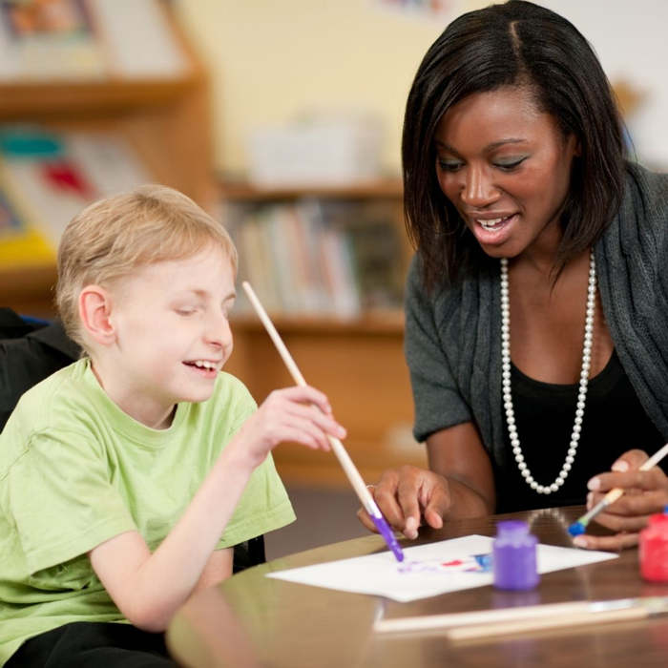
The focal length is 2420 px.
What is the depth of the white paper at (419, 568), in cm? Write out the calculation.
Edges: (267, 575), (614, 555)
Physical span ≈ 27.8 cm
Span in pixels = √((614 − 267)² + (575 − 555)²) = 348 px
Distance from the camera = focal length × physical span / span in pixels = 2420 × 27.8 / 348 = 193.3 cm
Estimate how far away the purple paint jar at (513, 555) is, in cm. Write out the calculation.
Edges: (513, 520), (517, 591)
Physical span ≈ 5.5 cm
Span in pixels = √((517 − 513)² + (591 − 520)²) = 71 px
Distance from the camera = focal length × physical span / span in pixels = 2420 × 5.5 / 71 = 187.5 cm
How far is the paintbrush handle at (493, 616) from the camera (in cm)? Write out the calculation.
Edges: (374, 628), (584, 608)
Physical span ≈ 15.7 cm
Span in pixels = √((584 − 374)² + (628 − 608)²) = 211 px
Distance from the camera = focal length × physical span / span in pixels = 2420 × 15.7 / 211 = 180.1 cm
